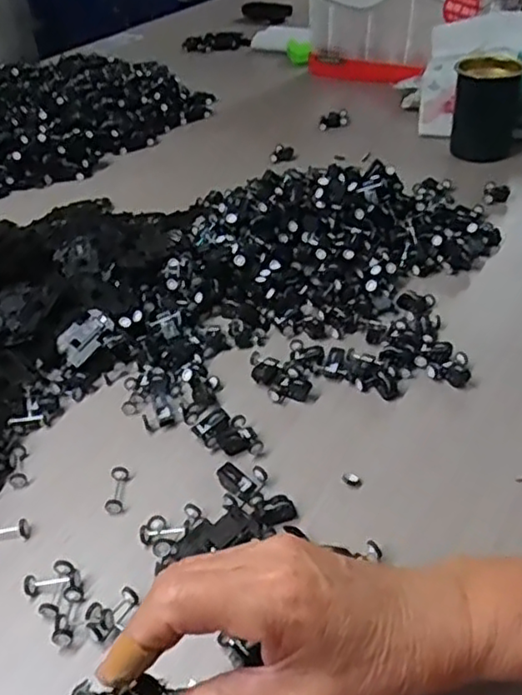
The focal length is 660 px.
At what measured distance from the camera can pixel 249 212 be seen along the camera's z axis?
60.6cm

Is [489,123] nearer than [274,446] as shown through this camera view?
No

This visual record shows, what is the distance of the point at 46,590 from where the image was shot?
1.227ft

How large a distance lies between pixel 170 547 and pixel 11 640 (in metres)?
0.095

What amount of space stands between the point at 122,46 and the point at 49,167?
0.651 meters

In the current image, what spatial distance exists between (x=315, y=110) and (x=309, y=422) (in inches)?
23.00

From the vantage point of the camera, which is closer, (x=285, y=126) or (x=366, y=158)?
(x=366, y=158)

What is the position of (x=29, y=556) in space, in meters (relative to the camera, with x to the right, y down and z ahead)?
(-0.138, 0.124, 0.394)

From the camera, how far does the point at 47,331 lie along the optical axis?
520mm

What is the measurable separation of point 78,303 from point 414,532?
0.317m

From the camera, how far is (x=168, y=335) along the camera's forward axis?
52.8cm

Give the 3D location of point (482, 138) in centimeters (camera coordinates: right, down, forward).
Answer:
(27.4, -25.8, 80.8)

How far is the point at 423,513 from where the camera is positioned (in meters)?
0.402

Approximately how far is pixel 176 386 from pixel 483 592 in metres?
0.277

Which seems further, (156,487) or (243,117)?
(243,117)

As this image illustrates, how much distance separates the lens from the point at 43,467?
1.466ft

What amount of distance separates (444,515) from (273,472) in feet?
0.359

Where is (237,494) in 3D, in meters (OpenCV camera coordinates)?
(-0.015, 0.092, 0.412)

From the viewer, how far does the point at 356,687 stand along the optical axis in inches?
9.76

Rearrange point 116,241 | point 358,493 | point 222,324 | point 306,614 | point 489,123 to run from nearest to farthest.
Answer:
point 306,614 → point 358,493 → point 222,324 → point 116,241 → point 489,123

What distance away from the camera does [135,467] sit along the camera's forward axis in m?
0.442

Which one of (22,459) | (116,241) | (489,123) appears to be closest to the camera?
(22,459)

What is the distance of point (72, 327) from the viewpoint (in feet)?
1.684
